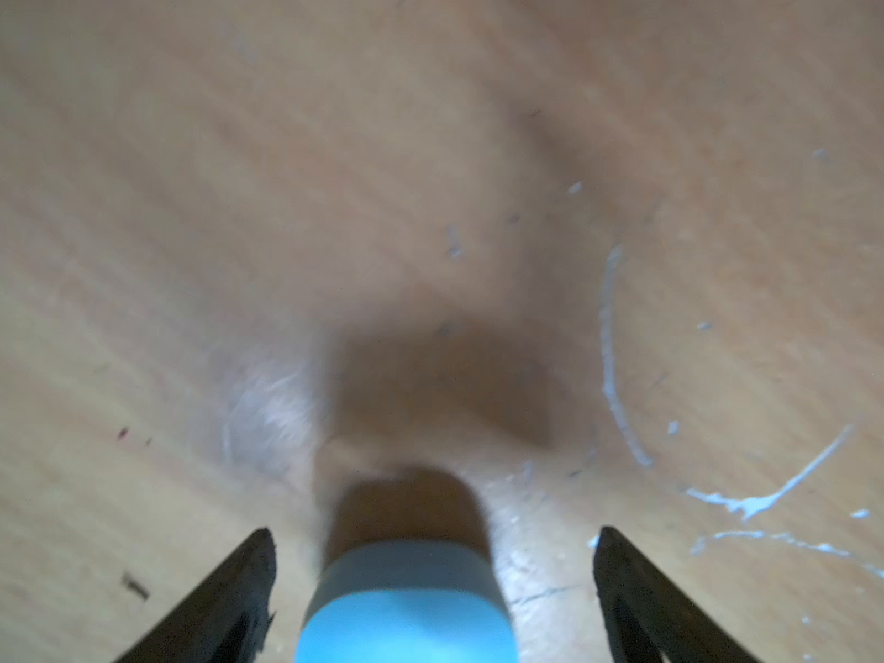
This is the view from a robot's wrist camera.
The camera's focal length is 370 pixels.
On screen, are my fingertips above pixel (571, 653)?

Yes.

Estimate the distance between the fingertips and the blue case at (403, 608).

About 0.6 inches.

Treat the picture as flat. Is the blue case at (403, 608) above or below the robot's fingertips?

Below.

